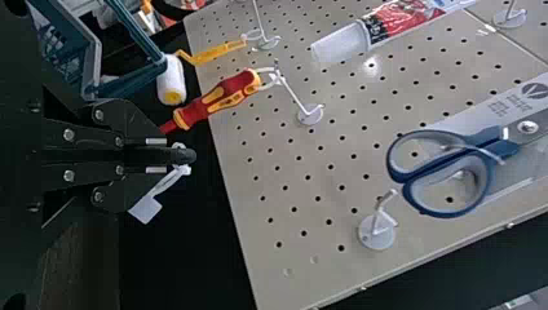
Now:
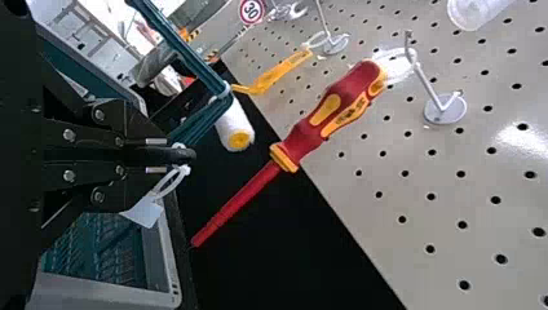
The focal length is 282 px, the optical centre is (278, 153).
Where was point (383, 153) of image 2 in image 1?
[263, 133]
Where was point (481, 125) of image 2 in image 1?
[323, 131]
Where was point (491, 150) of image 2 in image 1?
[320, 147]
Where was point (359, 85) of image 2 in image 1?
[238, 85]
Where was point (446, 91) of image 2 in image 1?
[317, 102]
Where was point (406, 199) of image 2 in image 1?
[263, 166]
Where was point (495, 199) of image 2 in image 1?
[309, 177]
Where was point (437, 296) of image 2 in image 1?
[255, 224]
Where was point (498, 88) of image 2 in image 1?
[343, 110]
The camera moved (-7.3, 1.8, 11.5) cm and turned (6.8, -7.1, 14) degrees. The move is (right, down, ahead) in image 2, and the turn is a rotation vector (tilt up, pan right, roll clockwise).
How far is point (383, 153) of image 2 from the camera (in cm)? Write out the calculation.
Match in image 1: (263, 133)
Lens distortion: small
Without the rotation = (263, 133) rotated by (-6.8, 7.1, -14) degrees = (297, 166)
Shift in x = 297 - 383 = -86 px
Pixels from centre = 297 - 278 = 19 px
Depth = (focal length * move right - pixels from centre * move ahead) / shift = (282 * (-7.3) - 19 * 11.5) / (-86) = (-2058.6 - 218.5) / (-86) = -2277.1 / (-86) = 26.5 cm
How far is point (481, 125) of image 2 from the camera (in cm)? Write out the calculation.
Match in image 1: (323, 131)
Lens distortion: small
Without the rotation = (323, 131) rotated by (-6.8, 7.1, -14) degrees = (356, 149)
Shift in x = 356 - 481 = -125 px
Pixels from centre = 356 - 278 = 78 px
Depth = (focal length * move right - pixels from centre * move ahead) / shift = (282 * (-7.3) - 78 * 11.5) / (-125) = (-2058.6 - 897) / (-125) = -2955.6 / (-125) = 23.6 cm
